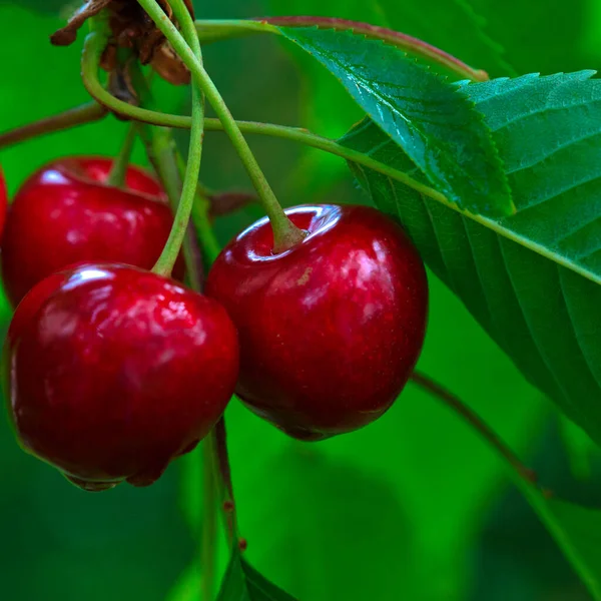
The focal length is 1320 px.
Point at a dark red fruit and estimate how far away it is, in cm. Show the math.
Location: (117, 373)
Endpoints: (7, 397), (235, 345)
Apparent size = √((235 - 7)² + (397 - 345)²) = 234 px
True size ≈ 2.3 cm
Depth = focal length × true size / apparent size = 1320 × 2.3 / 234 = 13.0 cm
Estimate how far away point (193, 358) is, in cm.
13.1
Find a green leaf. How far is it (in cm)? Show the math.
Location: (417, 116)
Endpoints: (280, 28), (513, 206)
Apparent size = √((513 - 280)² + (206 - 28)²) = 293 px
True size ≈ 3.0 cm
Depth = focal length × true size / apparent size = 1320 × 3.0 / 293 = 13.5 cm
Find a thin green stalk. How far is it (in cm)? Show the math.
Location: (170, 183)
Endpoints: (154, 127), (198, 289)
Apparent size = √((198 - 154)² + (289 - 127)²) = 168 px
True size ≈ 2.1 cm
Depth = focal length × true size / apparent size = 1320 × 2.1 / 168 = 16.5 cm
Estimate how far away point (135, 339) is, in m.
0.130
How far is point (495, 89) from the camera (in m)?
0.143
